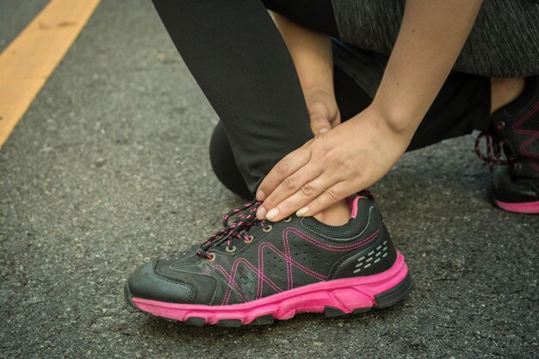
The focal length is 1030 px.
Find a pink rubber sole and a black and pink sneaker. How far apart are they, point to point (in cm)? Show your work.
Pink rubber sole: pixel (290, 299), depth: about 94.1 cm
Black and pink sneaker: pixel (277, 270), depth: about 94.1 cm
Offset in the image plane: about 2.9 cm
Depth offset = 94.1 - 94.1 = 0.0 cm
Distance = sqrt(offset in the image plane^2 + depth offset^2) = sqrt(2.9^2 + 0.0^2) = 2.9 cm
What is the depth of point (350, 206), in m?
0.976
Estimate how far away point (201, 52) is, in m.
0.941
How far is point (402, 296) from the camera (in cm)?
96.1
